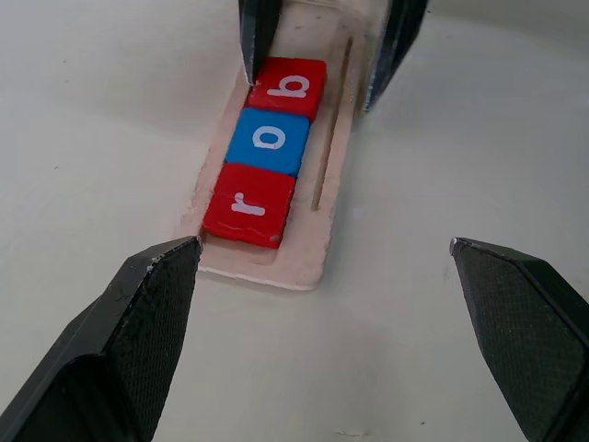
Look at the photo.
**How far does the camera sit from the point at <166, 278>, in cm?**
8 cm

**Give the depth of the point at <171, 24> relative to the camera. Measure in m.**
0.21 m

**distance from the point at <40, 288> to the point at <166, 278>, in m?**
0.10 m

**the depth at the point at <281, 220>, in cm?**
15 cm

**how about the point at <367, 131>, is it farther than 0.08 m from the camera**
yes

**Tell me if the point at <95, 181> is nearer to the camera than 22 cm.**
yes

